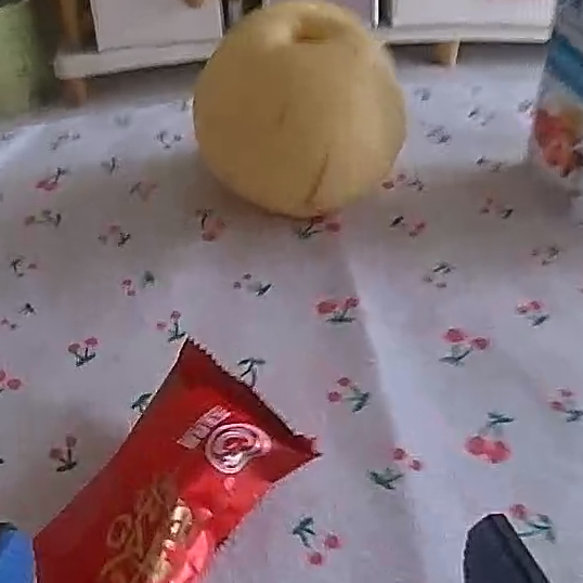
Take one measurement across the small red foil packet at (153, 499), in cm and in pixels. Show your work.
Physical size ≈ 3.6 cm
Edges: (106, 463), (218, 550)
Size in pixels = √((218 - 106)² + (550 - 463)²) = 142 px
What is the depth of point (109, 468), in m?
0.169
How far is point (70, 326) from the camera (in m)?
0.225
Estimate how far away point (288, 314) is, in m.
0.220
